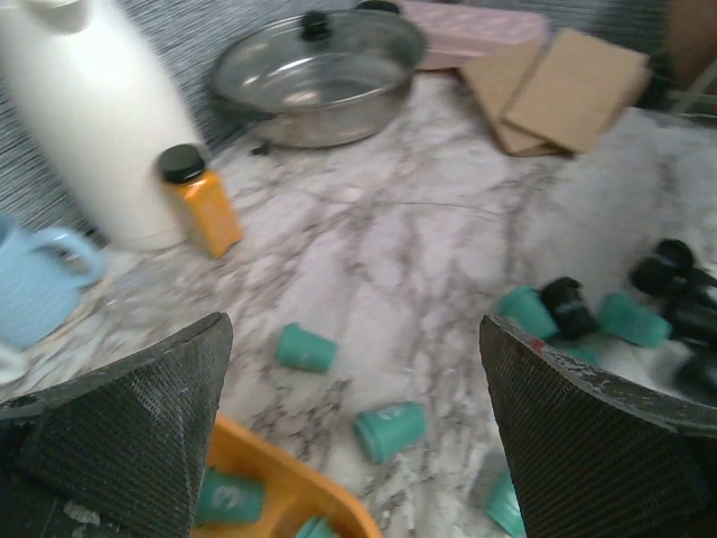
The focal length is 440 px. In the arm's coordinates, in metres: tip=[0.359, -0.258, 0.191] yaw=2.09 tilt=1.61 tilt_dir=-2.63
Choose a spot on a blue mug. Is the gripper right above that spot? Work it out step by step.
Blue mug: at (40, 286)
Spot straight below the gripper: (376, 482)
Gap right in the image ≈ -0.283 m
Gap up in the image ≈ 0.152 m
Image right, in the arm's axes = (cos(yaw), sin(yaw)) = (cos(2.09), sin(2.09)) = (-0.496, 0.868)
Image up, in the arm's axes = (-sin(yaw), cos(yaw)) = (-0.868, -0.496)
Move = gap right * image right + gap up * image up = -0.283 * (-0.496, 0.868) + 0.152 * (-0.868, -0.496) = (0.008, -0.321) m
Goal = tip + move = (0.359, -0.258) + (0.008, -0.321) = (0.367, -0.579) m
Distance to move = sqrt(0.008^2 + (-0.321)^2) = 0.321 m
Lined up (within 0.02 m)? 0.321 >= 0.02, so no
